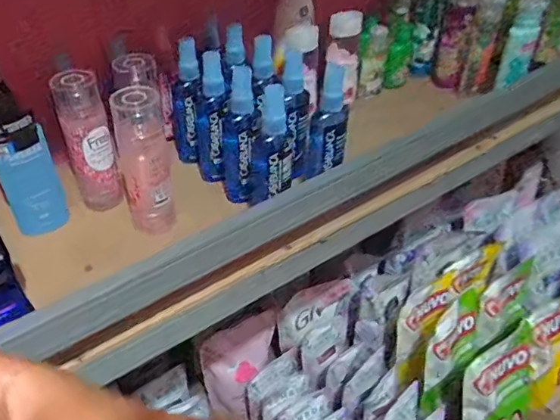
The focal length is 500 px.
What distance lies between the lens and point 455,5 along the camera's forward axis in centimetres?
74.4

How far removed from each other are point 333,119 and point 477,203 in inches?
22.29

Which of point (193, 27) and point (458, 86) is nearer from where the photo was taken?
point (193, 27)

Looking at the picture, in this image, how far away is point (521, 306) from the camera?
853 mm

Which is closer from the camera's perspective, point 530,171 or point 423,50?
point 423,50

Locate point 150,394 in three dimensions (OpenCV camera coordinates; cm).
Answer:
(-18.8, 26.8, 70.0)

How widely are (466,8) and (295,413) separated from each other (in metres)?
0.617

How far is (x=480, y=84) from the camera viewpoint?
780 millimetres

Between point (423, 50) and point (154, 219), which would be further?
point (423, 50)

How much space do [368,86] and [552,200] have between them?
1.780 ft

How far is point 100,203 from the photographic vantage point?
53.8 cm

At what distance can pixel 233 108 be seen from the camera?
1.654 ft

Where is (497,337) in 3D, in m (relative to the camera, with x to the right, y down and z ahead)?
(0.346, 0.204, 0.832)

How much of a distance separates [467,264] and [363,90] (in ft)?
1.249

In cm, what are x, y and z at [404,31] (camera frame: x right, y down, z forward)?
(19.3, -28.0, 81.2)

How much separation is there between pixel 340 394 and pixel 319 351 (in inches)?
3.15

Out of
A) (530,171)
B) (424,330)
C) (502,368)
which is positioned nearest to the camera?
(502,368)

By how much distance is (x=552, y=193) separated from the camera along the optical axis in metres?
1.093

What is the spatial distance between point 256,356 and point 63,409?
1.842 ft

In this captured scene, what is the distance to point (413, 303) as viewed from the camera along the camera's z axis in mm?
797

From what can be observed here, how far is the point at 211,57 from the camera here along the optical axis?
518 mm

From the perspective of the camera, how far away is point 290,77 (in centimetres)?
52.1

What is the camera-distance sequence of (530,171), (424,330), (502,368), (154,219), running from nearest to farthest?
(154,219) < (502,368) < (424,330) < (530,171)
